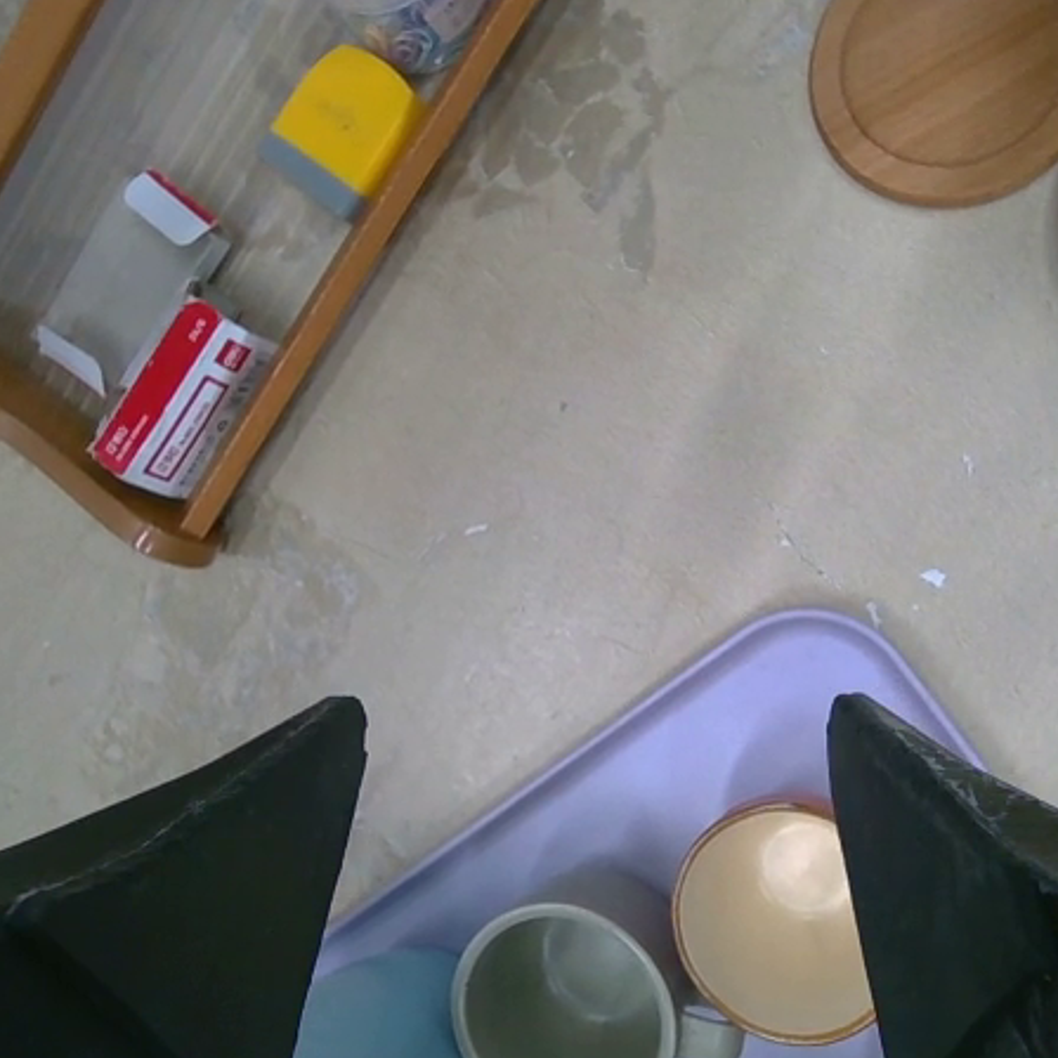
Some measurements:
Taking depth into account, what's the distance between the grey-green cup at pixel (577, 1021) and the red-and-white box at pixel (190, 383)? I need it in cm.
roughly 25.2 centimeters
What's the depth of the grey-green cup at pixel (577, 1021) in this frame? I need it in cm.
roughly 30.1 centimeters
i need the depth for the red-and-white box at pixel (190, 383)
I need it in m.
roughly 0.314 meters
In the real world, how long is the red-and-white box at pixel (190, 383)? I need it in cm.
roughly 6.9 centimeters
